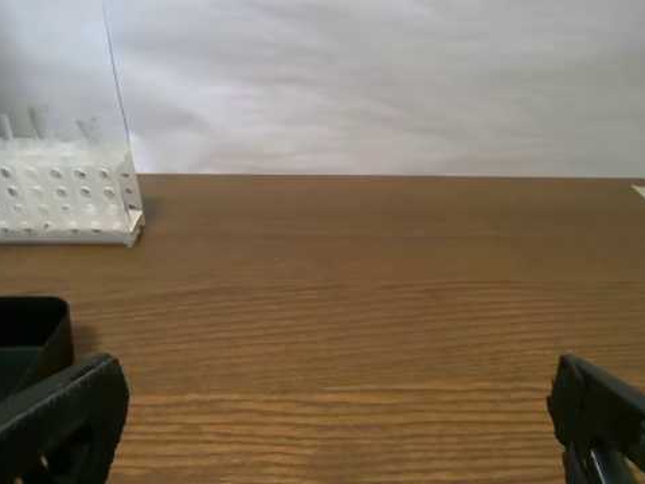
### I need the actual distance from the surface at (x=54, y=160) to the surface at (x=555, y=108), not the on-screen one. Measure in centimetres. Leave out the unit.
63.2

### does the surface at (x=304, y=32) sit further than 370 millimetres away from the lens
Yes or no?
yes

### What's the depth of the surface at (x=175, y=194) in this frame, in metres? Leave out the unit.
0.568

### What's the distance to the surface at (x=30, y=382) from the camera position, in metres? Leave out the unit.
0.264

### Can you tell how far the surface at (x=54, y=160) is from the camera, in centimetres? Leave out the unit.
42.8

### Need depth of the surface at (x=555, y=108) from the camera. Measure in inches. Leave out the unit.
24.3

